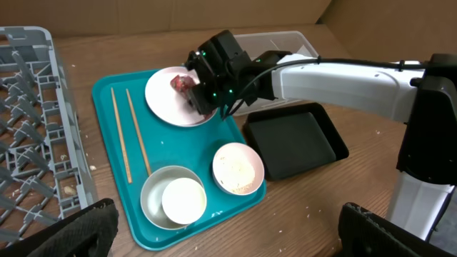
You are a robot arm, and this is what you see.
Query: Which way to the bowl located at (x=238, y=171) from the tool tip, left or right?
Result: right
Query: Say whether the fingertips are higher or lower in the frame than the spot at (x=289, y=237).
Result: higher
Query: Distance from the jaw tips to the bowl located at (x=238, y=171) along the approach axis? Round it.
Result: 37 cm
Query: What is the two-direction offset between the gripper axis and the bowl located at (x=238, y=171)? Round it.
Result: right 2 cm / down 25 cm
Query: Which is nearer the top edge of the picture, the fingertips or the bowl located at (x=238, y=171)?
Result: the bowl located at (x=238, y=171)
